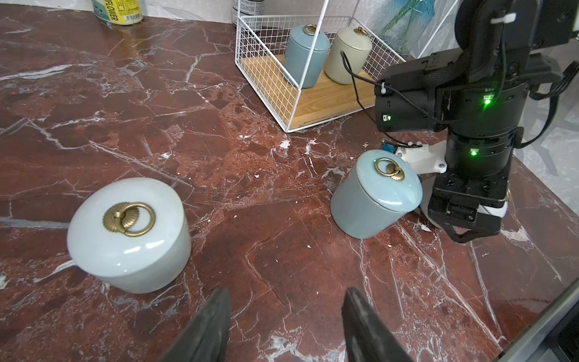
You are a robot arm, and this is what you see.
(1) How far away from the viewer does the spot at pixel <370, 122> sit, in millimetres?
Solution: About 450 millimetres from the camera.
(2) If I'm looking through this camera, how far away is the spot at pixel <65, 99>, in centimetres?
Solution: 29.3 centimetres, roughly.
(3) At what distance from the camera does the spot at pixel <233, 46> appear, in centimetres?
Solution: That's 46.5 centimetres.
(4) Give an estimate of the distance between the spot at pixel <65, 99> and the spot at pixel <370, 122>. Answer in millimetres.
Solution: Approximately 502 millimetres.
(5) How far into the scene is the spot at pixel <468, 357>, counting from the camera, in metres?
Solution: The spot at pixel <468, 357> sits about 0.255 metres away.
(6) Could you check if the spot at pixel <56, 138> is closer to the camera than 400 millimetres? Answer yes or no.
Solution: yes
